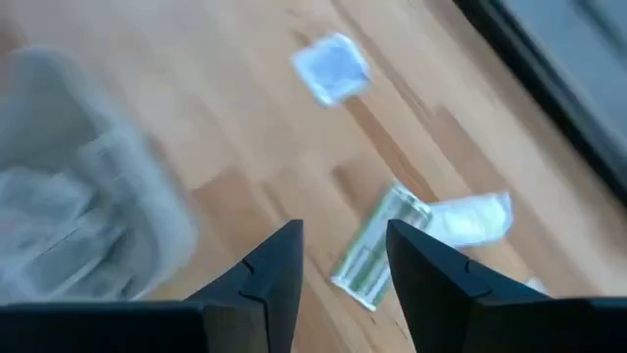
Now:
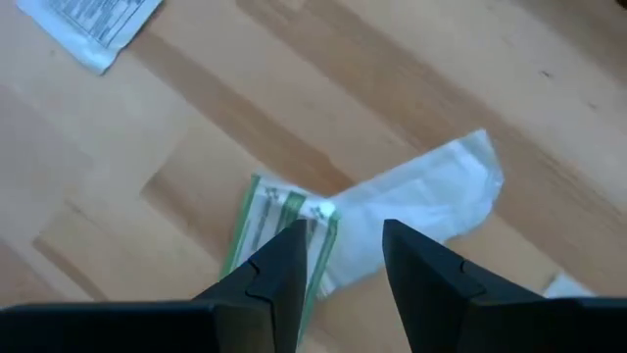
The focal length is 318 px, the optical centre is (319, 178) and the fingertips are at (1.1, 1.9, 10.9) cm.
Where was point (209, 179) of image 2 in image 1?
[367, 177]
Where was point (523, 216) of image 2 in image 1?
[518, 241]
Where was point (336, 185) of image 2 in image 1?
[430, 199]
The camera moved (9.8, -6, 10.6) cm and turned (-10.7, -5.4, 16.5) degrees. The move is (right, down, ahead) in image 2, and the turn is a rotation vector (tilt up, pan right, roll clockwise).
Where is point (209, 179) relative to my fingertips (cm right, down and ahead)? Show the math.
Match in image 1: (367, 177)
Lens distortion: small
With the camera's turn undone = (367, 177) rotated by (10.7, 5.4, -16.5) degrees = (388, 98)
Disparity in x = 388 - 209 = 179 px
Pixels from centre = 388 - 319 = 69 px
Depth = (focal length * move right - pixels from centre * move ahead) / disparity = (318 * 9.8 - 69 * 10.6) / 179 = (3116.4 - 731.4) / 179 = 2385 / 179 = 13.3 cm
Right of the camera = (x - centre x) * depth / focal length = (209 - 319) * 13.3 / 318 = -4.6 cm
Down from the camera = (y - centre y) * depth / focal length = (179 - 178) * 13.3 / 318 = 0.0 cm
From the fingertips = (right, down, depth) - fingertips = (-4.6, 0.0, 13.3) - (1.1, 1.9, 10.9) = (-5.7, -1.9, 2.4) cm
Between the fingers? no
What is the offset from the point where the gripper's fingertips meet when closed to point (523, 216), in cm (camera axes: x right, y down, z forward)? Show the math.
Match in image 1: (518, 241)
Lens distortion: small
With the camera's turn undone = (518, 241) rotated by (10.7, 5.4, -16.5) degrees = (563, 117)
Disparity in y = 117 - 216 = -99 px
Pixels from centre = 117 - 178 = -61 px
Depth = (focal length * move down - pixels from centre * move ahead) / disparity = (318 * (-6) - (-61) * 10.6) / (-99) = (-1908 - (-646.6)) / (-99) = -1261.4 / (-99) = 12.7 cm
Right of the camera = (x - centre x) * depth / focal length = (523 - 319) * 12.7 / 318 = 8.1 cm
Down from the camera = (y - centre y) * depth / focal length = (216 - 178) * 12.7 / 318 = 1.5 cm
From the fingertips = (right, down, depth) - fingertips = (8.1, 1.5, 12.7) - (1.1, 1.9, 10.9) = (7.0, -0.4, 1.8) cm
Between the fingers? no
